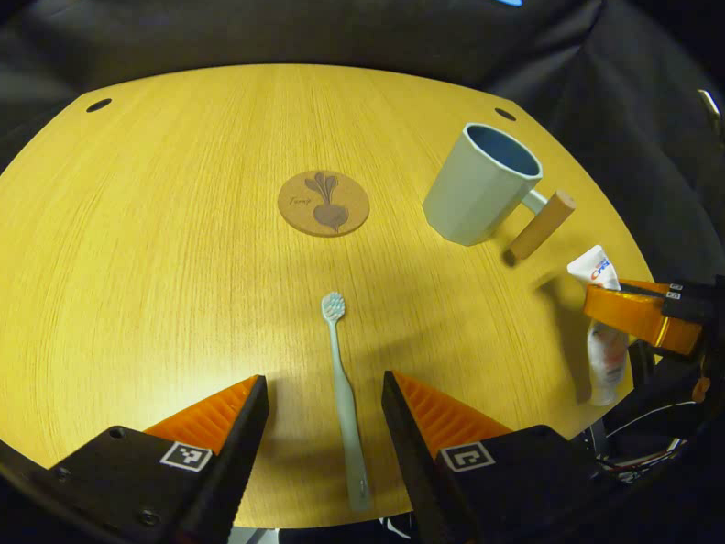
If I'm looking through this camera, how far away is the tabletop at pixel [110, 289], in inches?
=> Approx. 6.1in
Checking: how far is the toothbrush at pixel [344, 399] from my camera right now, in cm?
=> Approx. 15.7cm
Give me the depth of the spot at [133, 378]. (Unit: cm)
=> Approx. 13.1cm
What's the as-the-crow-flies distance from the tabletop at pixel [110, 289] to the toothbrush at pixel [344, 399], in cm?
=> Approx. 18.5cm
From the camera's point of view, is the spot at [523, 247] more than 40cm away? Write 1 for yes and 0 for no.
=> 0
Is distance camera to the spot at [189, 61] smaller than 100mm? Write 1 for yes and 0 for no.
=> 0
